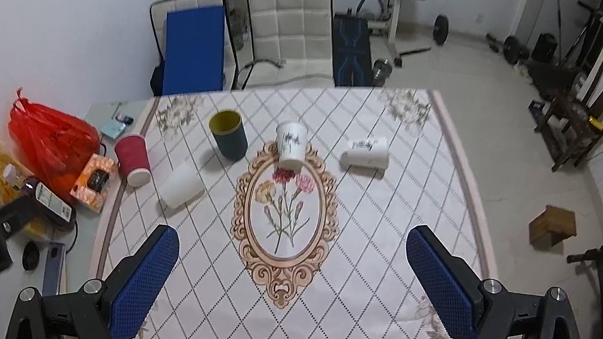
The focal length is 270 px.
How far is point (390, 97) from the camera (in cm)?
80.4
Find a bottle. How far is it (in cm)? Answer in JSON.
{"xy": [58, 212], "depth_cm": 50.2}
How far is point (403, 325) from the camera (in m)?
0.42
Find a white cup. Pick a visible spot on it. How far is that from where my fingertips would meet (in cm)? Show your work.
Where the fingertips would meet: pixel (291, 220), depth ≈ 12.9 cm
White cup: pixel (290, 132), depth ≈ 64.8 cm
Ahead = object depth − fingertip depth = 64.8 − 12.9 = 51.9 cm
Right of the fingertips ≈ 0.2 cm
Down from the fingertips ≈ -6.6 cm
Straight-line distance = √(ahead² + right² + down²) = √(51.9² + 0.2² + (-6.6)²) = 52.3 cm
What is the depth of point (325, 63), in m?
1.44
